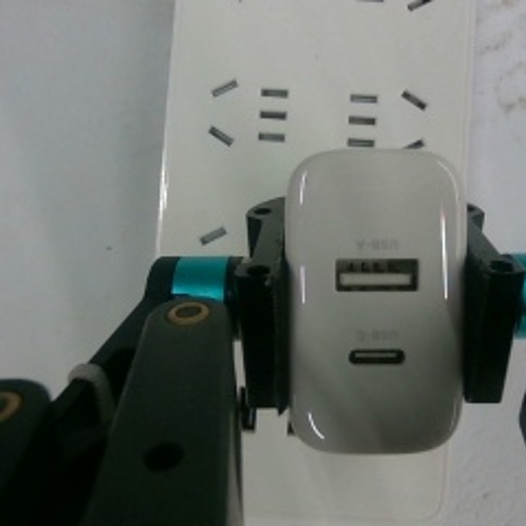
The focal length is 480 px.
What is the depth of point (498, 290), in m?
0.084
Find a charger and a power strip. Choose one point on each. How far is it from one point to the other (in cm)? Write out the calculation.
Charger: at (375, 200), depth ≈ 9.2 cm
Power strip: at (307, 77), depth ≈ 13.4 cm
Offset in the image plane ≈ 4.2 cm
Depth offset = 13.4 − 9.2 = 4.2 cm
Straight-line distance = √(offset in the image plane² + depth offset²) = √(4.2² + 4.2²) = 5.9 cm
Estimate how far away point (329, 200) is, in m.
0.092
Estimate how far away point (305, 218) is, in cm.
9.2
